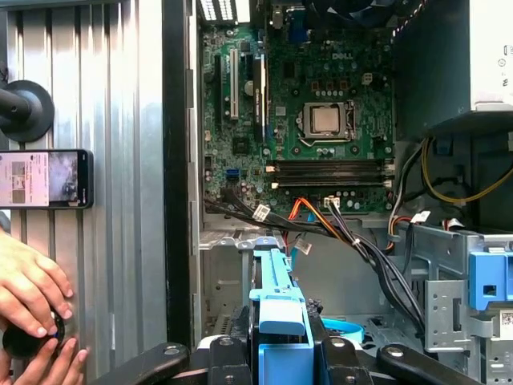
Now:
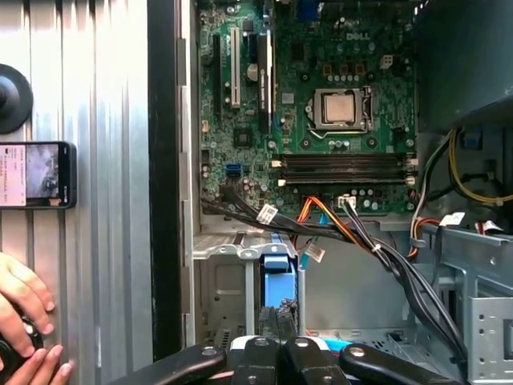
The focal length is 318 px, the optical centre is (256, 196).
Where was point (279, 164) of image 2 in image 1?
[272, 169]
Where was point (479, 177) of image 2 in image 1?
[450, 180]
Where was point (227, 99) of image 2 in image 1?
[226, 112]
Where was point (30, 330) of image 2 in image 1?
[53, 316]
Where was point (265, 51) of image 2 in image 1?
[259, 73]
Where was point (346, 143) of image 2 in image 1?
[332, 150]
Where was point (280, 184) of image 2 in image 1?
[273, 187]
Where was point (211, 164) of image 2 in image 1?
[212, 169]
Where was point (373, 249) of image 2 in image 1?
[353, 243]
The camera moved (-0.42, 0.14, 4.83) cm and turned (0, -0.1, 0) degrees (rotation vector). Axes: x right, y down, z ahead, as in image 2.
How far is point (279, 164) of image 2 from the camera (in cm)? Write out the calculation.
In image 1: (272, 169)
Lens distortion: small
With the camera's turn undone = (272, 169) rotated by (0, 0.1, 0) degrees = (273, 169)
Disparity in x = 273 - 279 = -6 px, too small to triangulate
Depth by eye ≈ 34.1 cm
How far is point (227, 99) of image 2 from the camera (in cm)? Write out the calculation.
In image 1: (226, 112)
Lens distortion: small
With the camera's turn undone = (226, 112) rotated by (0, 0.1, 0) degrees = (227, 112)
Disparity in y = 112 - 99 = 13 px
Pixels from centre = 112 - 196 = -84 px
Depth = (focal length · move down - pixels from centre · move ahead) / disparity = (318 · 0.14 - (-84) · 4.83) / 13 = (44.52 - (-405.72)) / 13 = 450.24 / 13 = 34.6 cm
